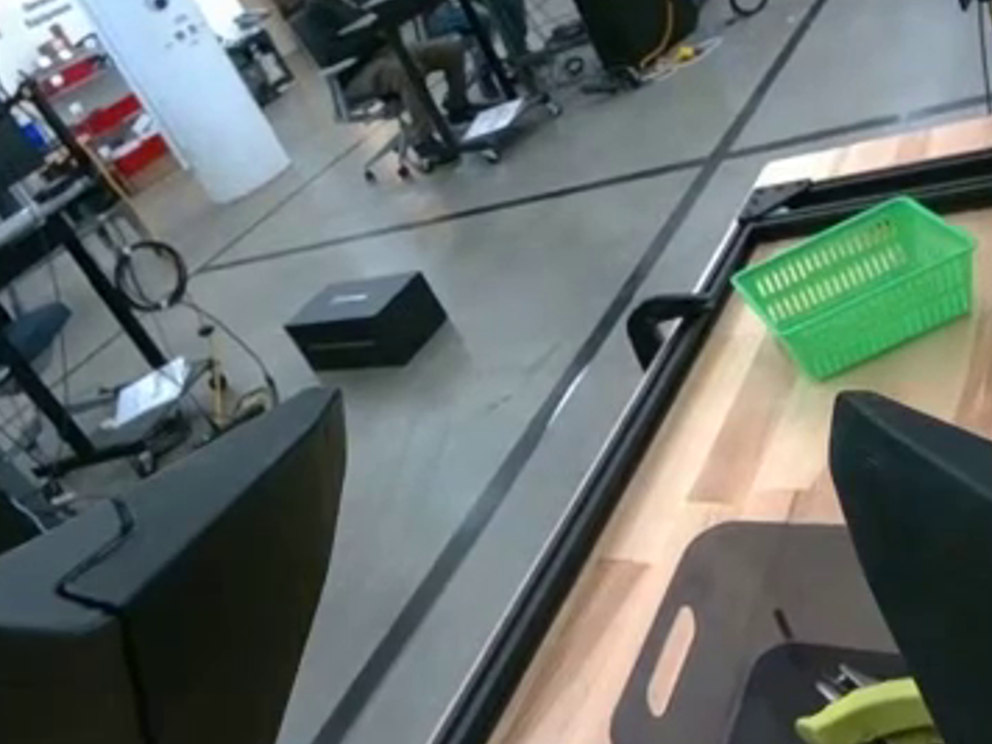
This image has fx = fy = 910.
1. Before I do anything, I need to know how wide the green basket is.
0.15 metres
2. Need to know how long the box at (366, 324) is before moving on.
0.56 metres
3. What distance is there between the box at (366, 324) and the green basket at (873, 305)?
2.45 metres
